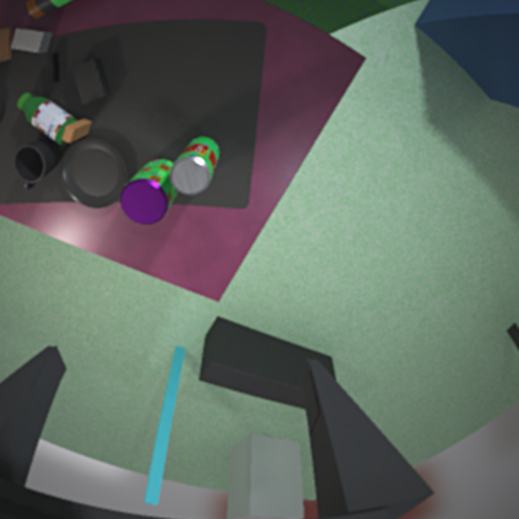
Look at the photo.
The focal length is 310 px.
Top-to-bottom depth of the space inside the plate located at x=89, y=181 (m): 0.011
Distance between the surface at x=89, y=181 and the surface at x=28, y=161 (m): 0.131
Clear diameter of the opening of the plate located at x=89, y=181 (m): 0.132
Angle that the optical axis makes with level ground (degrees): 56
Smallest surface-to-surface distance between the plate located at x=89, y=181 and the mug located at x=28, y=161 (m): 0.009
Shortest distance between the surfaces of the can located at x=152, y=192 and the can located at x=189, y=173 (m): 0.025
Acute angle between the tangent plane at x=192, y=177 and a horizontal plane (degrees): 0
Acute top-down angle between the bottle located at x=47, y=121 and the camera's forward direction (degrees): 43
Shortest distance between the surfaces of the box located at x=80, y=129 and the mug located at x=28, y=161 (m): 0.051
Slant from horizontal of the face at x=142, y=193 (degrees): 0
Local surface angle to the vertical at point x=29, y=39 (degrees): 90
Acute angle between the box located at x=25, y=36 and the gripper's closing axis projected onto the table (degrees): 24
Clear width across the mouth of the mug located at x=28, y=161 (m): 0.064
